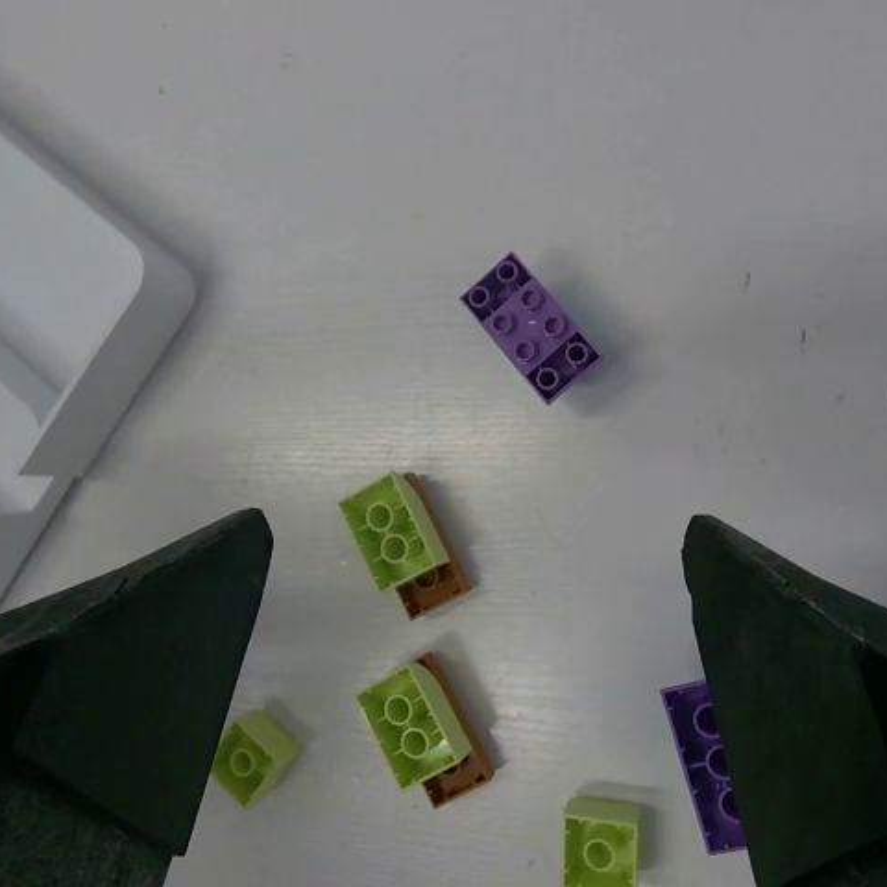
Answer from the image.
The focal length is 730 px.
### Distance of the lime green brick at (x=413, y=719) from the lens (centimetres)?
I'd say 32.0 centimetres.

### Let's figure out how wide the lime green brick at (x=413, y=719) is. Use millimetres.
Close to 36 millimetres.

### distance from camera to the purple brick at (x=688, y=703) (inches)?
The depth is 11.1 inches.

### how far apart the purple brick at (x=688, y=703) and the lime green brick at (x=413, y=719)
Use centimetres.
My estimate is 12.0 centimetres.

